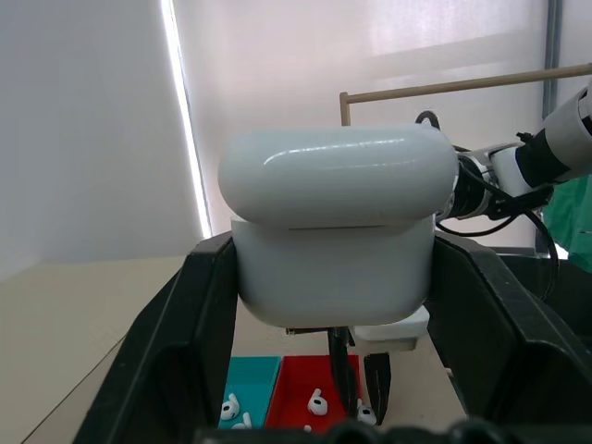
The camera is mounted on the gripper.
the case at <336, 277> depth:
3.5 inches
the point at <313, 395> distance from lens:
12.7 inches
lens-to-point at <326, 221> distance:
3.2 inches
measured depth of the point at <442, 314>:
3.5 inches
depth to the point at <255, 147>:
3.0 inches
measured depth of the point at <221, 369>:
3.1 inches
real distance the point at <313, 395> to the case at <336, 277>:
10.8 inches
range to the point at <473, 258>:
3.0 inches
